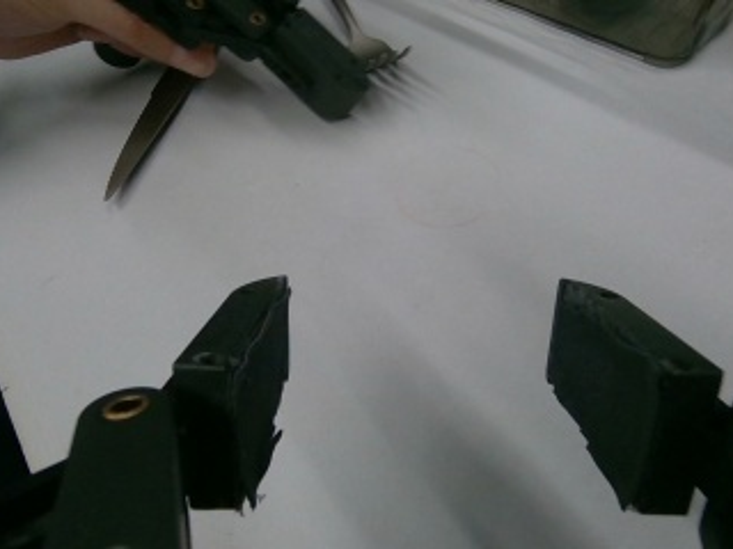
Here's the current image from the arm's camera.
Prompt: Is the camera more than 14 centimetres away from the knife at pixel (147, 126)? (yes/no)
Response: yes

Prompt: Is pixel (127, 65) in front of pixel (521, 385), as seen from the camera? (yes/no)
Response: no

Prompt: Given pixel (493, 193) and the fork at pixel (372, 46), return the one closer to the camera. Answer in a sentence.
Response: The closer one is pixel (493, 193).

